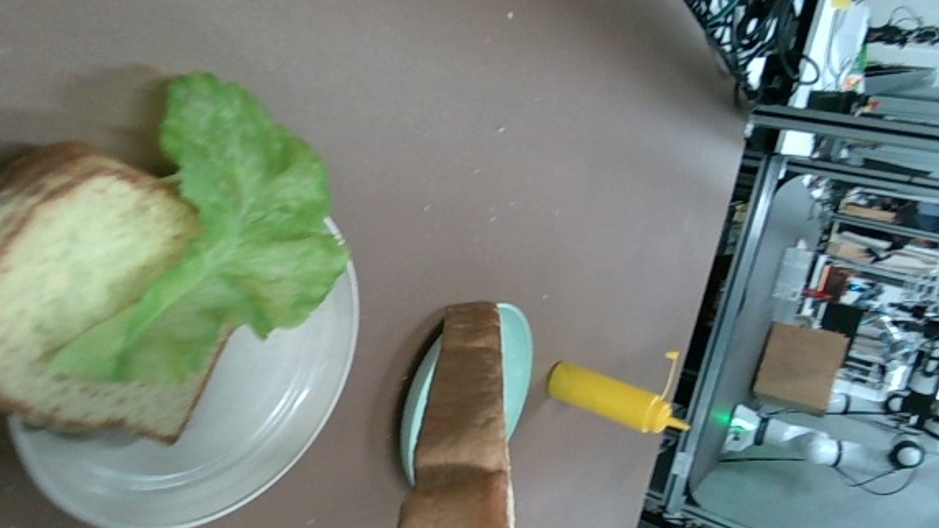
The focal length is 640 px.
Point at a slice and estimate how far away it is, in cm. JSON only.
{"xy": [456, 515], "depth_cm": 10.2}
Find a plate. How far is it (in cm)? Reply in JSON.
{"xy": [273, 389], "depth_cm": 40.0}
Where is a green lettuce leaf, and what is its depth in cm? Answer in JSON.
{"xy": [267, 260], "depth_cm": 31.5}
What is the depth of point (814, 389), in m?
2.847
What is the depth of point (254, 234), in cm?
30.9
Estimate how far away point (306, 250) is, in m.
0.335
